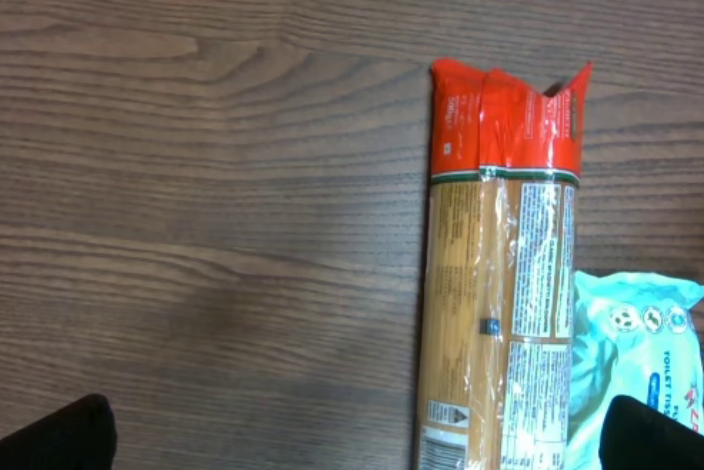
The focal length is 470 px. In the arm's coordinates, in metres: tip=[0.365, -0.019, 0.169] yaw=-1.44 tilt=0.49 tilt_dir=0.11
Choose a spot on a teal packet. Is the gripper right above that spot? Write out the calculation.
Teal packet: pixel (636, 336)
Spot straight below the gripper: (346, 324)
Offset right in the image ≈ 0.153 m
Offset up in the image ≈ -0.002 m
Image right, in the arm's axes = (cos(yaw), sin(yaw)) = (cos(-1.44), sin(-1.44)) = (0.130, -0.991)
Image up, in the arm's axes = (-sin(yaw), cos(yaw)) = (0.991, 0.130)
Move = offset right × image right + offset up × image up = 0.153 × (0.130, -0.991) + (-0.002) × (0.991, 0.130) = (0.018, -0.152) m
Goal = tip + move = (0.365, -0.019) + (0.018, -0.152) = (0.383, -0.171) m
Length of the move = √(0.018² + (-0.152)²) = 0.153 m
Lined up (within 0.02 m)? 0.153 ≥ 0.02, so no
